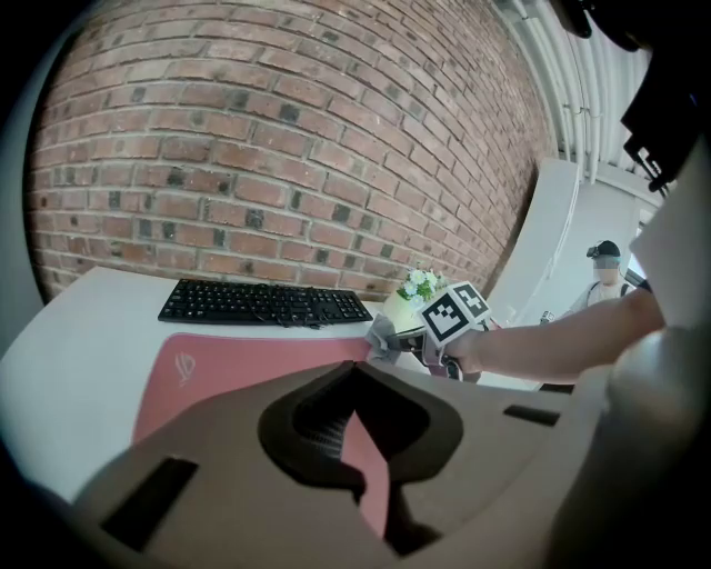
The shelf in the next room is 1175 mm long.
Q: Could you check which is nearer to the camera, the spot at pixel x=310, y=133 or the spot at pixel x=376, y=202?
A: the spot at pixel x=310, y=133
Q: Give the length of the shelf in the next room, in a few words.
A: 1175 mm
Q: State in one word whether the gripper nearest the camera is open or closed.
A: Closed
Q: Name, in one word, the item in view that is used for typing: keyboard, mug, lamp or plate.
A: Keyboard
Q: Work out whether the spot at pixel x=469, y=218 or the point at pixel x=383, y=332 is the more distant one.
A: the spot at pixel x=469, y=218
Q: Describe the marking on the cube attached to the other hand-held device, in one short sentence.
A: It has black-and-white square marker patterns on its faces.
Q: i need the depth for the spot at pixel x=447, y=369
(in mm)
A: 221 mm
